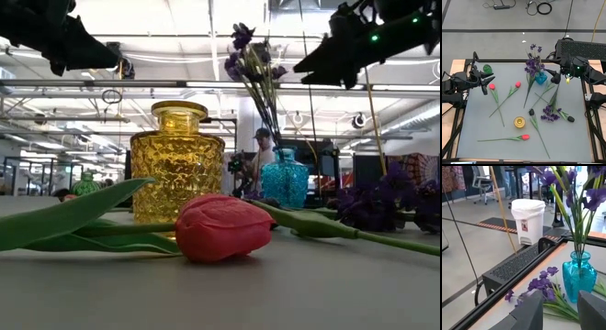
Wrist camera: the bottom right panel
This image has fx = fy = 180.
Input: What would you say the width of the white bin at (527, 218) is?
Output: about 39 centimetres
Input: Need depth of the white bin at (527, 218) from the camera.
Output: about 245 centimetres
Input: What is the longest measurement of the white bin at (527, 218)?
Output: about 65 centimetres
